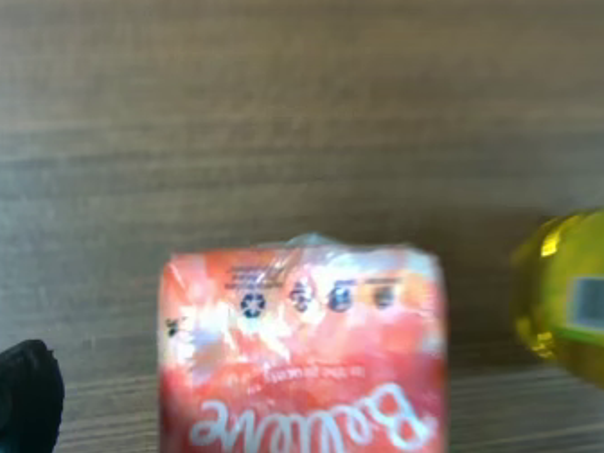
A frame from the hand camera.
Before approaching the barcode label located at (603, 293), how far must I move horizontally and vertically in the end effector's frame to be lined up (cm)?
right by 7.1 centimetres / down by 3.8 centimetres

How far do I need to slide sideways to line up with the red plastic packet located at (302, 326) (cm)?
left by 1.1 centimetres

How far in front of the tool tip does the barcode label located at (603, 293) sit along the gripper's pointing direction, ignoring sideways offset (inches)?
roughly 2.7 inches

